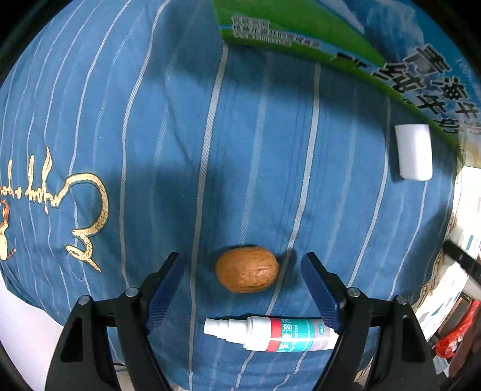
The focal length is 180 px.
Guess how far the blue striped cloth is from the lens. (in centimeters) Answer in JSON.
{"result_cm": 10.5}
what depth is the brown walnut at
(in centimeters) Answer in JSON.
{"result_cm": 10.9}
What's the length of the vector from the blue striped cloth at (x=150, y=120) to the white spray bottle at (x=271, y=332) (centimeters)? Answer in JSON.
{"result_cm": 18.1}
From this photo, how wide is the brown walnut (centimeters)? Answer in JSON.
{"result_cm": 4.3}
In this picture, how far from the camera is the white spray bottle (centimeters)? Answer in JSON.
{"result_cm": 11.9}
